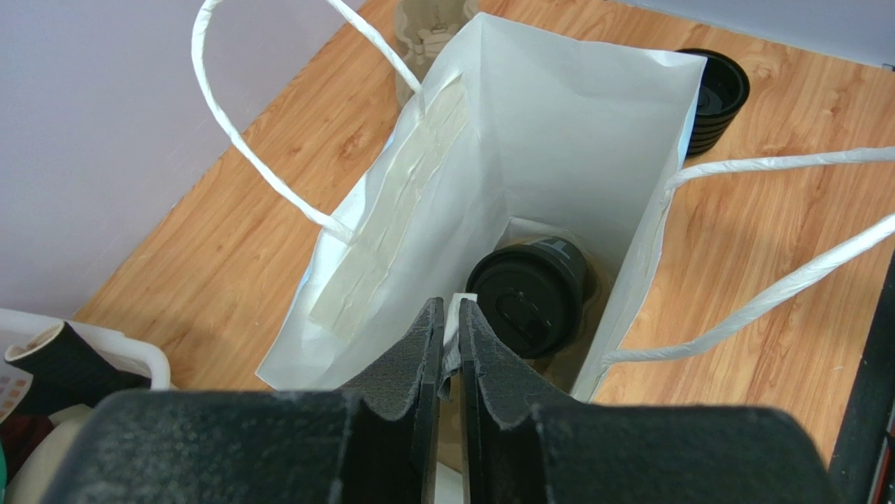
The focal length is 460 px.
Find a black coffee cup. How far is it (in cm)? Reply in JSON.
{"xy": [529, 281], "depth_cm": 32.6}
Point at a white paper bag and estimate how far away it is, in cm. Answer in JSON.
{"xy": [535, 148], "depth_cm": 31.3}
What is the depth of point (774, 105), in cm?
50.0
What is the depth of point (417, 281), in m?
0.291
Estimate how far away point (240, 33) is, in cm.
53.5
